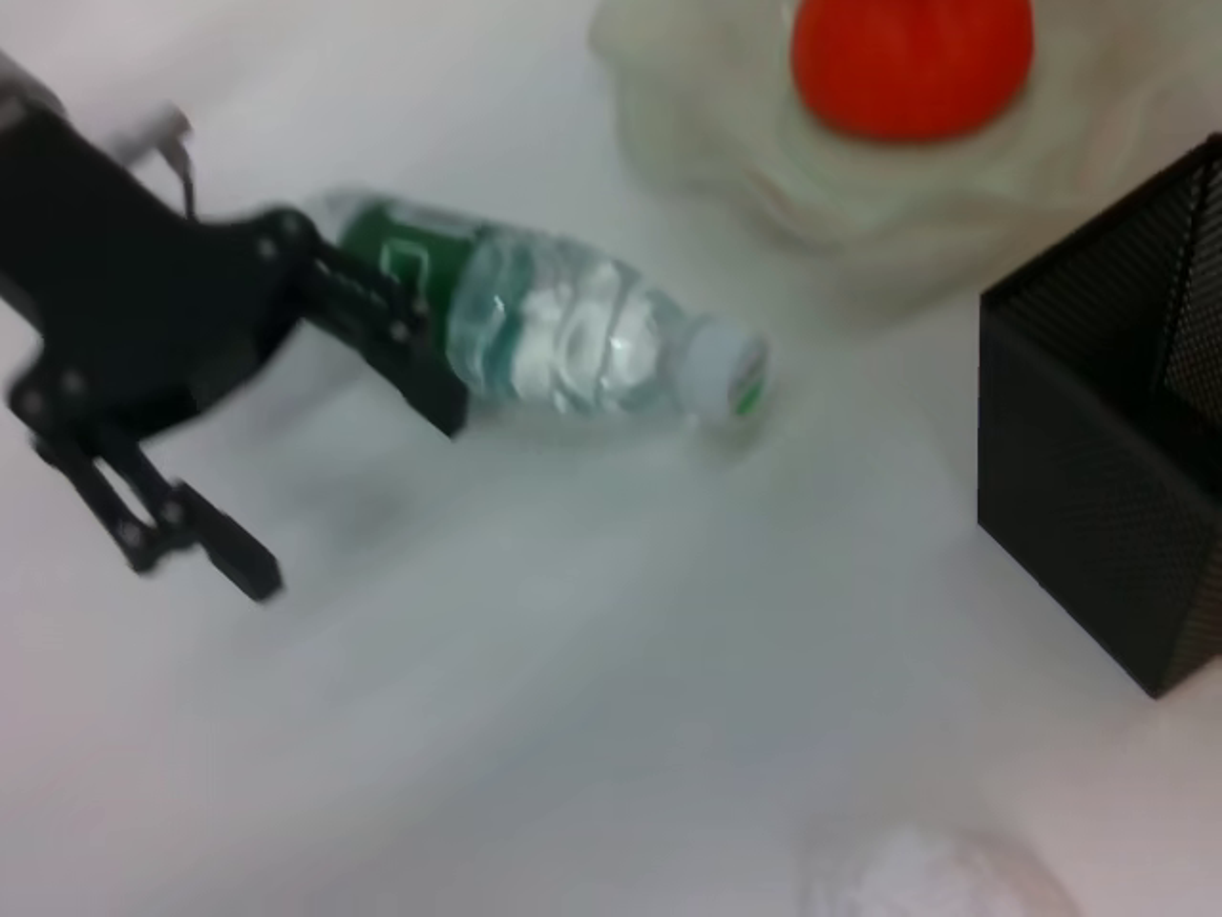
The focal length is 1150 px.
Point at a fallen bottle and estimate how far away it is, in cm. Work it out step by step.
Position in the image: (545, 341)
Edges: (520, 409), (558, 235)
Size in pixels = √((558 - 520)² + (409 - 235)²) = 178 px
Real size ≈ 5.9 cm
Depth = focal length × real size / size in pixels = 1150 × 5.9 / 178 = 38.1 cm
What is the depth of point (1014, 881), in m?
0.30
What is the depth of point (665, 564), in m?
0.37
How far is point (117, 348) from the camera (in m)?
0.30
